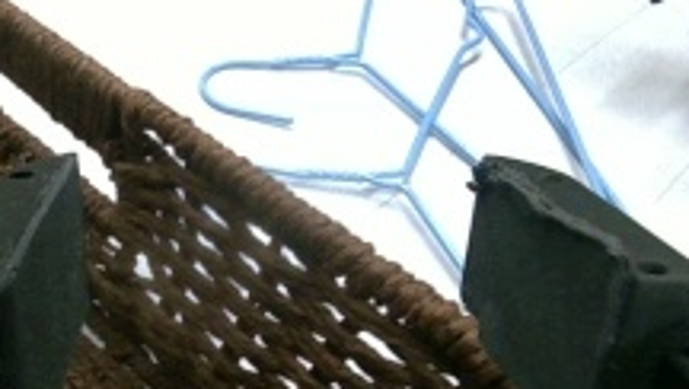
distance camera to the basket wall located at 228,173 (mm): 169
Euclidean the basket wall located at 228,173–pixel 55,298 (mm): 81
camera-to-pixel 97,349 distance (mm): 246
pixel 97,349 / pixel 444,314 distance (mm): 155
